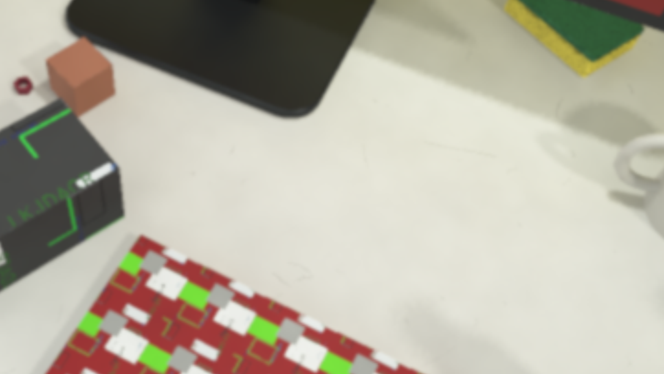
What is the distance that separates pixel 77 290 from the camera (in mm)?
558

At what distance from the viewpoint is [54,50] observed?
667 mm

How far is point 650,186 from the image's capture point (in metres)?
0.645

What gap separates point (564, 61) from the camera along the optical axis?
72.9cm

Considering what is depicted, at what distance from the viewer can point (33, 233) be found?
527 mm

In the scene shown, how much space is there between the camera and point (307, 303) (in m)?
0.579

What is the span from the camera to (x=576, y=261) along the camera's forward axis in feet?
2.063
